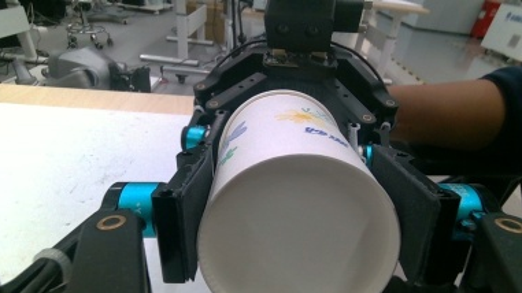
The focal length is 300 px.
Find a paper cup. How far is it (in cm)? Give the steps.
Location: (299, 232)
Endpoints: (211, 192), (398, 238)
Span in pixels = √((398 - 211)² + (238 - 192)²) = 193 px
Real span ≈ 5.1 cm
Depth = focal length · real span / span in pixels = 300 · 5.1 / 193 = 7.9 cm
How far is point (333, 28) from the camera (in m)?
0.18
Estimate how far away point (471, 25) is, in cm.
469.8
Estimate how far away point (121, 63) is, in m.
1.88
